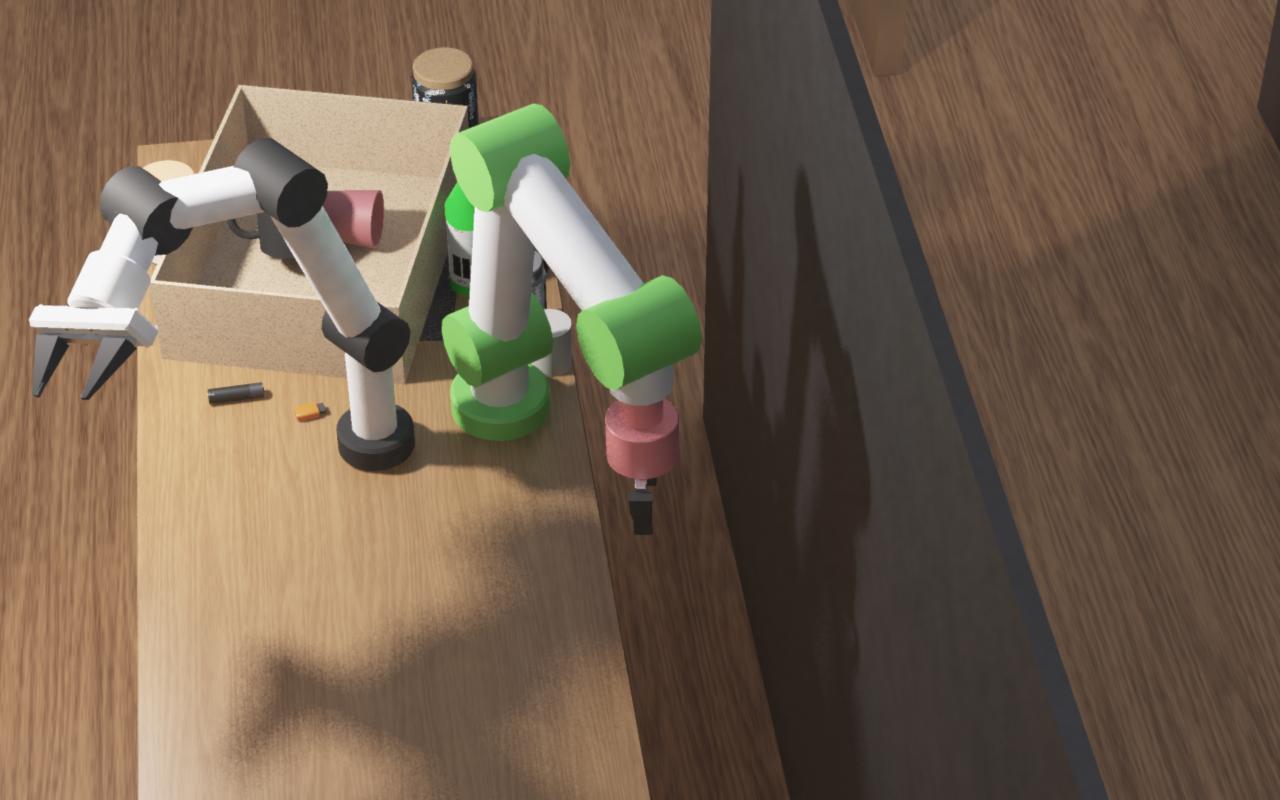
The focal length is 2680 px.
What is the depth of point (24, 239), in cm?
435.7
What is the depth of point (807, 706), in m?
3.274
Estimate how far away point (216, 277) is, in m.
3.343
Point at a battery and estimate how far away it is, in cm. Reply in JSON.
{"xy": [235, 393], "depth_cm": 316.7}
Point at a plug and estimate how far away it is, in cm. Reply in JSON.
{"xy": [309, 411], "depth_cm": 314.9}
